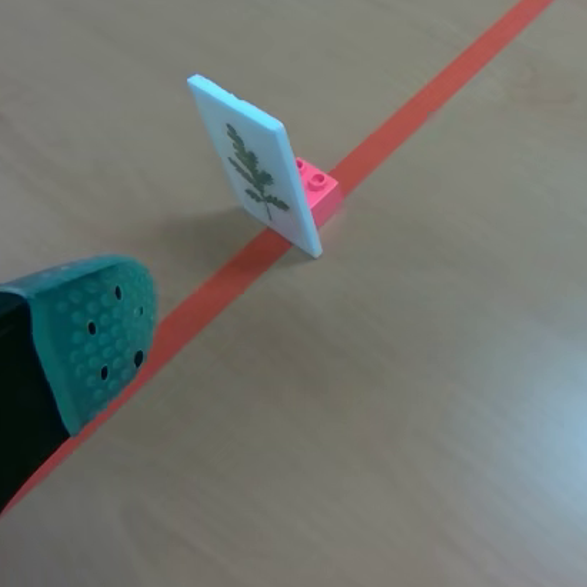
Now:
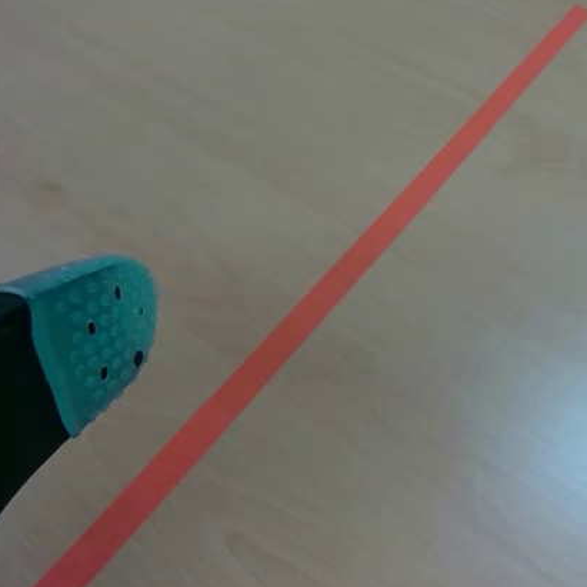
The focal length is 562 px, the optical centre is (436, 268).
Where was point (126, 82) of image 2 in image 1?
[83, 7]
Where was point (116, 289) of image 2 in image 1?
on the gripper
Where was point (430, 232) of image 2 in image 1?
[404, 178]
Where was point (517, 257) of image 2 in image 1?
[504, 211]
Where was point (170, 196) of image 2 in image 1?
[115, 131]
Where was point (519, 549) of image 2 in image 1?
[474, 556]
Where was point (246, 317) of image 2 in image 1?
[182, 268]
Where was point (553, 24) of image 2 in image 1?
out of view
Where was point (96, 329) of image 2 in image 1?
on the gripper
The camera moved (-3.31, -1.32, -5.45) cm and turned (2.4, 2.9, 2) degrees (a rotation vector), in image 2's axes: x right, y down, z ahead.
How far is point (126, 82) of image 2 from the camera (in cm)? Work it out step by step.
Match in image 1: (83, 7)
Lens distortion: too large to triangulate
Estimated depth ≈ 45.8 cm
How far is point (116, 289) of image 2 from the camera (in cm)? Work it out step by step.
Match in image 1: it moves with the camera, so can't triangulate
Estimated depth ≈ 9.9 cm
